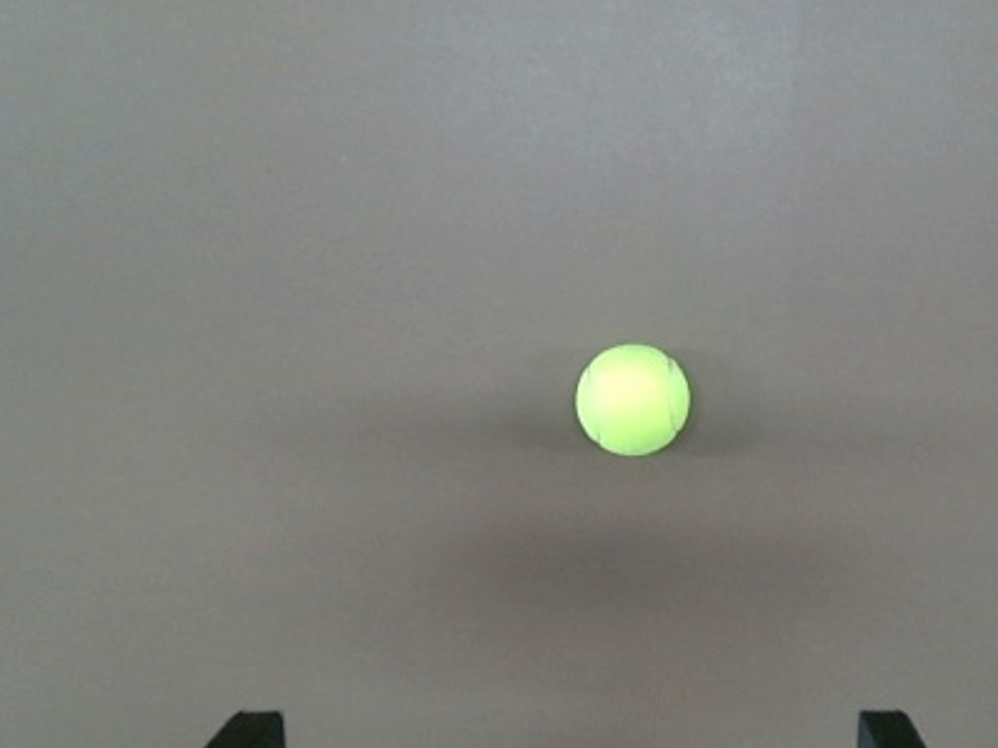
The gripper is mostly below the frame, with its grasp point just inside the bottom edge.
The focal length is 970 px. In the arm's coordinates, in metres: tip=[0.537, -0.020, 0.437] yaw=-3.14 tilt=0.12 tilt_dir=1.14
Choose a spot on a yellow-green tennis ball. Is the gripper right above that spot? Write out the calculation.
Yellow-green tennis ball: at (636, 386)
Going straight down, the gripper lands at: (653, 326)
Gap right in the picture ≈ -0.008 m
Gap up in the picture ≈ -0.026 m
Picture right, in the arm's axes = (cos(yaw), sin(yaw)) = (cos(-3.14), sin(-3.14)) = (-1.000, -0.002)
Picture up, in the arm's axes = (-sin(yaw), cos(yaw)) = (0.002, -1.000)
Move = gap right · picture right + gap up · picture up = -0.008 · (-1.000, -0.002) + (-0.026) · (0.002, -1.000) = (0.008, 0.026) m
Target = tip + move = (0.537, -0.020) + (0.008, 0.026) = (0.545, 0.006) m
Distance to move = √(0.008² + 0.026²) = 0.027 m
Lined up (within 0.02 m)? 0.027 ≥ 0.02, so no
